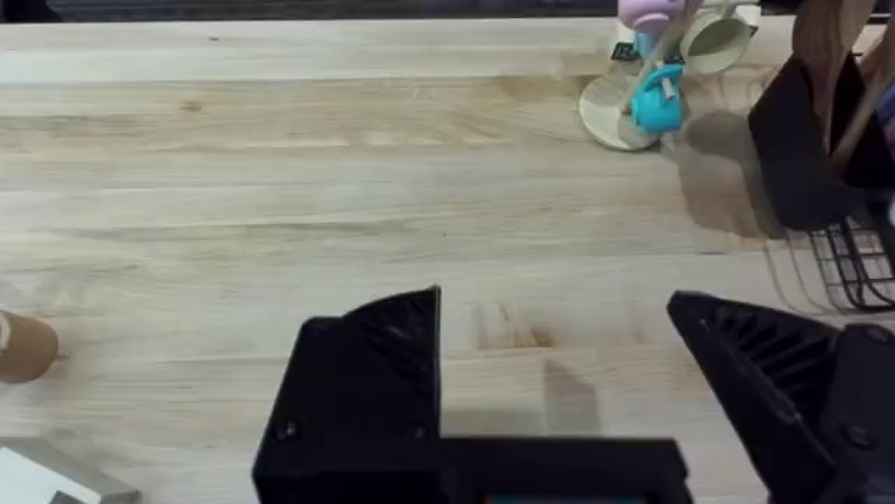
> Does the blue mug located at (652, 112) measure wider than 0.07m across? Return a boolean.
False
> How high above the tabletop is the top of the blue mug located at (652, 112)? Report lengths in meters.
Approx. 0.108m.
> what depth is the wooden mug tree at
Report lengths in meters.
Approx. 0.586m.
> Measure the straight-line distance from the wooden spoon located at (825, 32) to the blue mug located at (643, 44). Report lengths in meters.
Approx. 0.154m.
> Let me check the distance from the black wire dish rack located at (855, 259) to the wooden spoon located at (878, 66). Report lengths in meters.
Approx. 0.207m.
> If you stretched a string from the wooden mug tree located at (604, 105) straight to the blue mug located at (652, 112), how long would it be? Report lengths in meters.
Approx. 0.090m.
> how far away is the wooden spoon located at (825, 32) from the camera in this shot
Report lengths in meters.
Approx. 0.394m.
